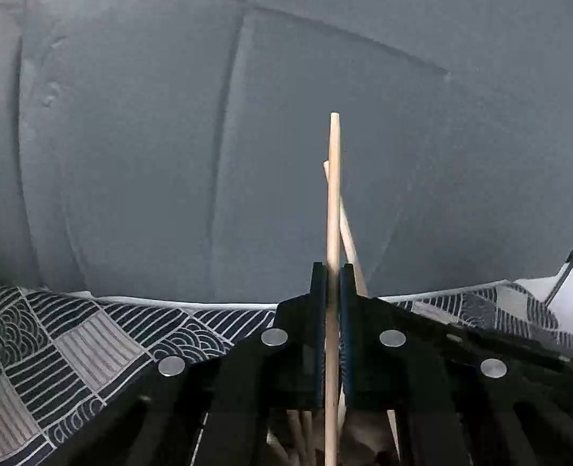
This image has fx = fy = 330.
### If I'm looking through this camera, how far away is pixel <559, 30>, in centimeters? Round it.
25 cm

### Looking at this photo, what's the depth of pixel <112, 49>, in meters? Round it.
0.20 m

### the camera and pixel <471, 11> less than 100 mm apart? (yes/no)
no

